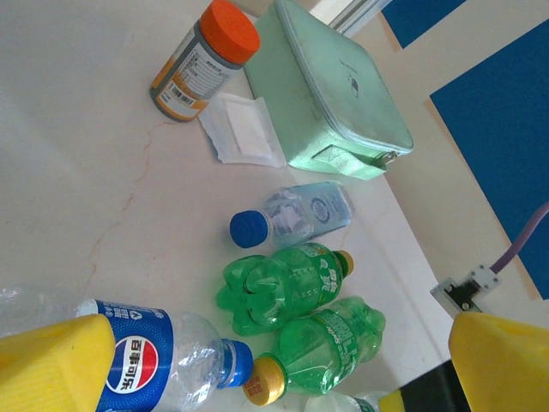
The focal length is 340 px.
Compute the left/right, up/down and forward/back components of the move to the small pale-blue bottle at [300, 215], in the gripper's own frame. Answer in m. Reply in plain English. The gripper should go 0.021 metres right, 0.077 metres down and 0.219 metres forward.
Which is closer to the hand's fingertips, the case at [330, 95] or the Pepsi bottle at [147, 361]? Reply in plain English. It's the Pepsi bottle that's closer.
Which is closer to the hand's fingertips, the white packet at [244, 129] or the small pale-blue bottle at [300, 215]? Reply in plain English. It's the small pale-blue bottle that's closer.
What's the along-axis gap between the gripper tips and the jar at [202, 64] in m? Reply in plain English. 0.239 metres.
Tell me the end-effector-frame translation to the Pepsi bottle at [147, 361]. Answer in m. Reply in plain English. The hand-frame displacement from the fingertips to the Pepsi bottle at [147, 361] is 0.067 metres left, 0.074 metres down and 0.050 metres forward.
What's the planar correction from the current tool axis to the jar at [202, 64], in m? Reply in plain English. Aligning the claw with the jar at [202, 64] in the tool frame takes 0.065 metres left and 0.056 metres up.
